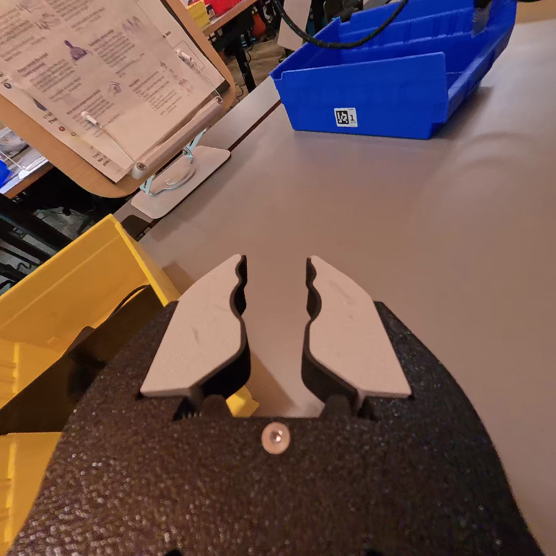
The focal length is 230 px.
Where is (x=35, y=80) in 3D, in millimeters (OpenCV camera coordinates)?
(-316, -257, 304)

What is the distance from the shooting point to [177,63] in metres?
0.39

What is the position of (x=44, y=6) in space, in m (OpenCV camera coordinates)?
(-0.306, -0.355, 0.305)

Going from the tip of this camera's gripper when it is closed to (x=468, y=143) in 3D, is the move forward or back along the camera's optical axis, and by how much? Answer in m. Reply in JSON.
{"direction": "forward", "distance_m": 0.165}

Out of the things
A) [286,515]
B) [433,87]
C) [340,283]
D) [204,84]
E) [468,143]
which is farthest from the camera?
[204,84]

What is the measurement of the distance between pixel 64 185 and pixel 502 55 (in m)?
1.84

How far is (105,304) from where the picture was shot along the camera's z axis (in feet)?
1.16

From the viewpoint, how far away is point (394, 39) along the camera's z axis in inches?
16.48

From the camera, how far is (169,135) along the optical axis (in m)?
0.39

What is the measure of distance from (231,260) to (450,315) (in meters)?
0.20

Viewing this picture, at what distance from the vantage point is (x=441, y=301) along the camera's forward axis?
215 mm

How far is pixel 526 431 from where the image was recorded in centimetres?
15.4

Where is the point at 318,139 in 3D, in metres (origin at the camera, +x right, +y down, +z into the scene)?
(0.076, -0.259, 0.437)

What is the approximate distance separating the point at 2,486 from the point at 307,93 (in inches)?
23.07

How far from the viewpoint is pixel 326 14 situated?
26.35 inches

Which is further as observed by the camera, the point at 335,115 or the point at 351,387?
the point at 335,115

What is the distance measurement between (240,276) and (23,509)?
28.0 cm

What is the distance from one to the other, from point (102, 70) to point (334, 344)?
0.50 m

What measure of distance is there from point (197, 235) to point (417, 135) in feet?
1.21

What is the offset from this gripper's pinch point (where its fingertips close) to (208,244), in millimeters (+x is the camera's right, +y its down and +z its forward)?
(-110, -42, 230)

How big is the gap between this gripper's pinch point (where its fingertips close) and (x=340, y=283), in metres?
0.05

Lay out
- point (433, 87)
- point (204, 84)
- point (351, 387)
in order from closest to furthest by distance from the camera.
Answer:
point (351, 387) < point (433, 87) < point (204, 84)

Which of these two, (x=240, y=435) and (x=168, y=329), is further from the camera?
(x=168, y=329)

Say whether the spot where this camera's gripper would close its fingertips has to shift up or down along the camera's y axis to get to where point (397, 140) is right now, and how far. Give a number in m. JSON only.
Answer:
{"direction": "up", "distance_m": 0.201}

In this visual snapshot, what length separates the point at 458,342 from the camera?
0.19 metres

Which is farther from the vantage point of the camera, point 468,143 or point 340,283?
point 468,143

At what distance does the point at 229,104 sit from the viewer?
0.45 m
